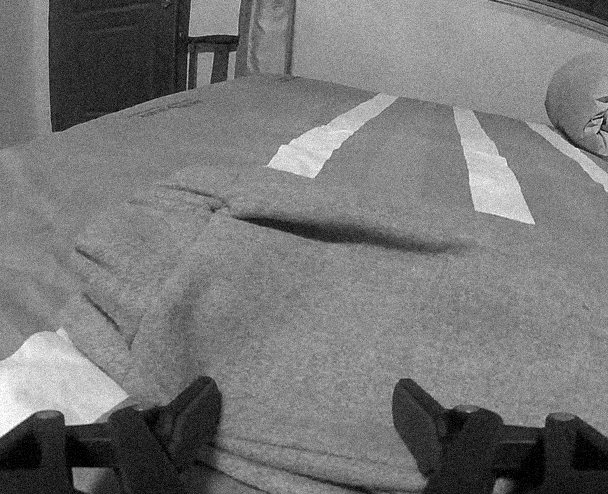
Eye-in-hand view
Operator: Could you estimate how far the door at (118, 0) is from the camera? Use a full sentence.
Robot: The range from the camera to the door at (118, 0) is 1.63 metres.
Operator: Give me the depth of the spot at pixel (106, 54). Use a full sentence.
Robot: The distance between the lens and the spot at pixel (106, 54) is 1.75 metres.
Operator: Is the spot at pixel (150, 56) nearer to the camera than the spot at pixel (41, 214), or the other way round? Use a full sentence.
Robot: Looking at the spot at pixel (41, 214) and the spot at pixel (150, 56), the camera sits closer to the spot at pixel (41, 214).
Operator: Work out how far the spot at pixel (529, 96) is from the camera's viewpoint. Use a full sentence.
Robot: Along the camera's viewing axis, the spot at pixel (529, 96) is 1.47 metres out.
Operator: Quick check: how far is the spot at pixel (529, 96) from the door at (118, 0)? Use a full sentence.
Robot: The 3D distance between the spot at pixel (529, 96) and the door at (118, 0) comes to 1.78 metres.
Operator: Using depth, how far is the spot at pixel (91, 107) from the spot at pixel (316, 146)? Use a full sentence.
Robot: The direct distance between the spot at pixel (91, 107) and the spot at pixel (316, 146) works out to 1.83 metres.
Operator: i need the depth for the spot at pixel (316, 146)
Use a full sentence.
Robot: The spot at pixel (316, 146) appears at a camera distance of 0.49 metres.
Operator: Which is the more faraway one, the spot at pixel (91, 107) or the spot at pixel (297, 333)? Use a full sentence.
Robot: Seen from the camera, of the spot at pixel (91, 107) and the spot at pixel (297, 333) the further one is the spot at pixel (91, 107).
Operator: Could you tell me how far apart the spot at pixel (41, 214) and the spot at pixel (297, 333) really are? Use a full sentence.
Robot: The spot at pixel (297, 333) lies at a distance from the spot at pixel (41, 214) of about 0.24 metres.
